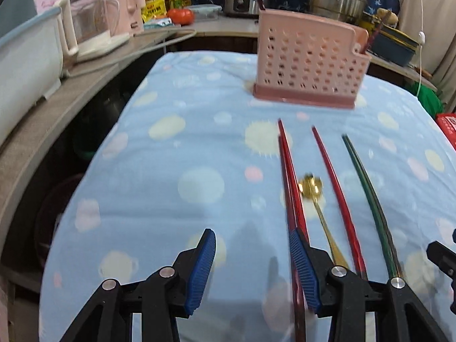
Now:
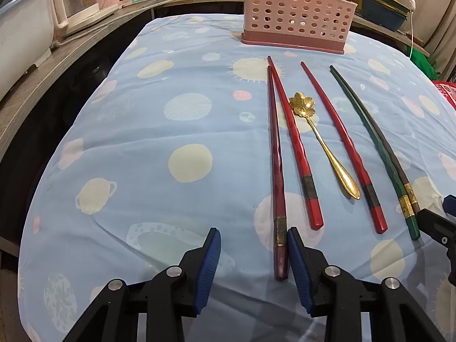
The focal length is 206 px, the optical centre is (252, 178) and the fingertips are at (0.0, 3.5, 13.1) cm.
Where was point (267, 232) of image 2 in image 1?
[272, 316]
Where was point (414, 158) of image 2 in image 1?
[411, 233]
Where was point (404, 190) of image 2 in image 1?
[395, 270]
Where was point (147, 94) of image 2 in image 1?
[160, 163]
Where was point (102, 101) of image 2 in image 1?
[114, 160]
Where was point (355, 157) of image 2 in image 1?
[354, 245]
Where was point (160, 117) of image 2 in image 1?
[174, 195]
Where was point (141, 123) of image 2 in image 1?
[155, 199]
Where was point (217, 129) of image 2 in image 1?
[230, 217]
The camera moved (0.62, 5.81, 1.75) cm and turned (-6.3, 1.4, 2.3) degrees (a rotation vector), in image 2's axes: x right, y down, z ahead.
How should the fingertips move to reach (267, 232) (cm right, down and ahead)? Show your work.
Match in image 1: (272, 316)
Lens distortion: too large to triangulate
Estimated depth ≈ 12.9 cm
Right of the camera = (x - centre x) * depth / focal length = (267 - 252) * 12.9 / 206 = 0.9 cm
Down from the camera = (y - centre y) * depth / focal length = (232 - 178) * 12.9 / 206 = 3.4 cm
From the fingertips = (right, down, depth) - fingertips = (0.9, 3.4, 12.9) - (0.0, 3.5, 13.1) = (0.9, -0.1, -0.2) cm
Between the fingers? yes
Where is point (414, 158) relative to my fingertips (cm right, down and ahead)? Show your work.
Match in image 1: (411, 233)
Lens distortion: too large to triangulate
Estimated depth ≈ 17.3 cm
Right of the camera ≈ 17.8 cm
Down from the camera ≈ -2.2 cm
From the fingertips = (right, down, depth) - fingertips = (17.8, -2.2, 17.3) - (0.0, 3.5, 13.1) = (17.8, -5.7, 4.2) cm
Between the fingers? no
